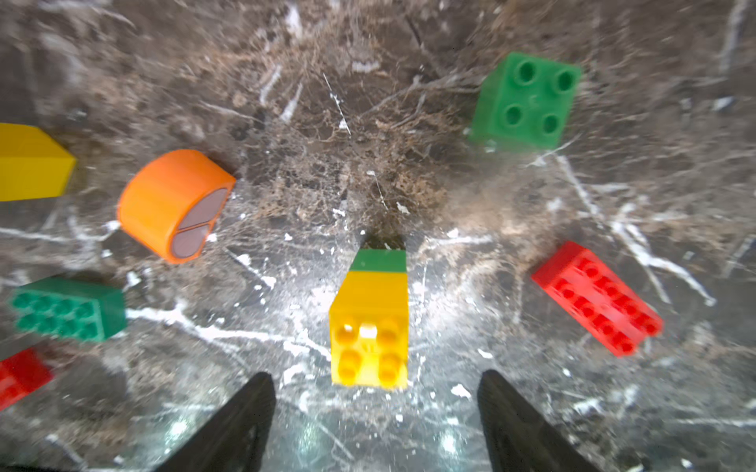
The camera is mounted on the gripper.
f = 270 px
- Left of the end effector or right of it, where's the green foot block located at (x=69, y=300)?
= left
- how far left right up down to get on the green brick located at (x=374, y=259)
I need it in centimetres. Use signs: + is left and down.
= [+0.3, -0.5]
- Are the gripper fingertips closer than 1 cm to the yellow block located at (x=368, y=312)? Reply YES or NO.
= NO
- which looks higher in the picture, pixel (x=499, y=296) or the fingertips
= pixel (x=499, y=296)
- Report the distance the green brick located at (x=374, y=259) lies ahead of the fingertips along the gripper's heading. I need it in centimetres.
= 7.3
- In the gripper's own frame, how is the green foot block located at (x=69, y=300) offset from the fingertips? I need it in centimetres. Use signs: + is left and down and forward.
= [+21.8, +3.4, +8.3]
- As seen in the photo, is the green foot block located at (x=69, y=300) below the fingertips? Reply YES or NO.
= NO
